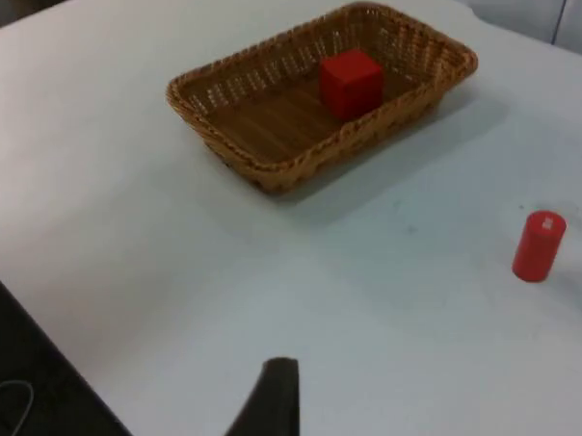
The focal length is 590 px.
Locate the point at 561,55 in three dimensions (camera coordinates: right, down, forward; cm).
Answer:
(33.0, -19.9, 73.1)

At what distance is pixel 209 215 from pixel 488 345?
0.276 metres

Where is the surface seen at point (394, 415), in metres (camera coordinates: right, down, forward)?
(0.073, 0.139, 0.409)

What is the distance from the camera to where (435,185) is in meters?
0.577

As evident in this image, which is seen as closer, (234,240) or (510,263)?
(510,263)

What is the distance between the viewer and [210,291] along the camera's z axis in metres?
0.498

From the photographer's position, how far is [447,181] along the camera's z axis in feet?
1.900

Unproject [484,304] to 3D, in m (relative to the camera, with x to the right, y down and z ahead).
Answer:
(0.156, 0.070, 0.473)

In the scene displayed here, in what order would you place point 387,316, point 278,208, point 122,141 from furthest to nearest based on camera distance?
point 122,141
point 278,208
point 387,316

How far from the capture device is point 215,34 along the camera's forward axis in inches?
32.04

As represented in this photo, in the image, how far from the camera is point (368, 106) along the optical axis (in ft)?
2.068

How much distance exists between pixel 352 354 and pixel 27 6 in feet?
3.909

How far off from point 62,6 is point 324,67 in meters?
0.496

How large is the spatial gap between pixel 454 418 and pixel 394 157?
0.943 feet

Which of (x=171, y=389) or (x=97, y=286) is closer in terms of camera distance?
(x=171, y=389)

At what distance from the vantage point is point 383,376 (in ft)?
1.413

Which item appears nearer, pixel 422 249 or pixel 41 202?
pixel 422 249

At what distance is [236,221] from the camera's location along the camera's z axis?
0.555 meters

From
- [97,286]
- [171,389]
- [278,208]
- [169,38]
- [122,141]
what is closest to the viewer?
[171,389]

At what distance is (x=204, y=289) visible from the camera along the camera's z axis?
1.637 feet

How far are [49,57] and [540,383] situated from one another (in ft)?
2.310

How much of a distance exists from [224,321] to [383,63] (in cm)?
39.5

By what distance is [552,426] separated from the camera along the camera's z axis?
0.397 meters
